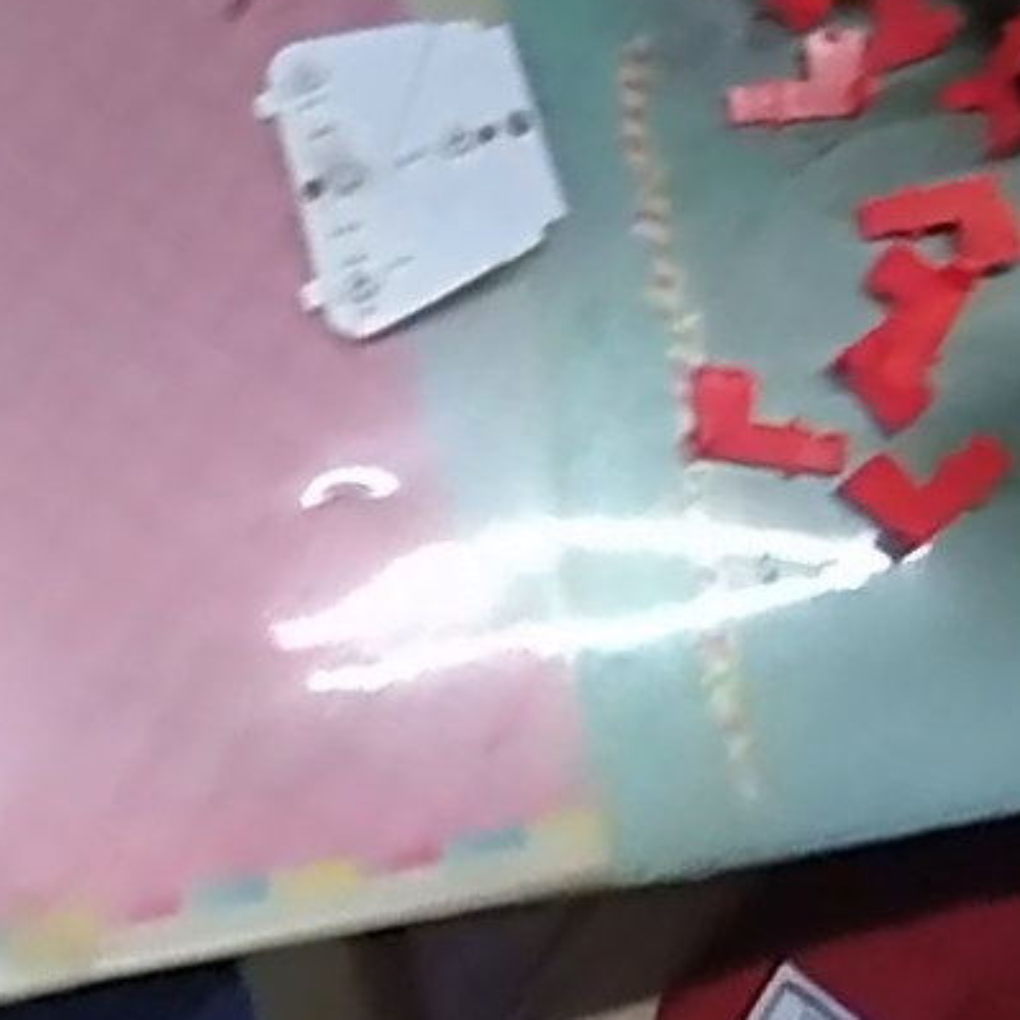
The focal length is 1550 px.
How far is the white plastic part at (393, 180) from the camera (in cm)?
40.6
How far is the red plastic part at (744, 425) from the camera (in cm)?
38.3
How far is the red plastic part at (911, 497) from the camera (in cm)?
38.1
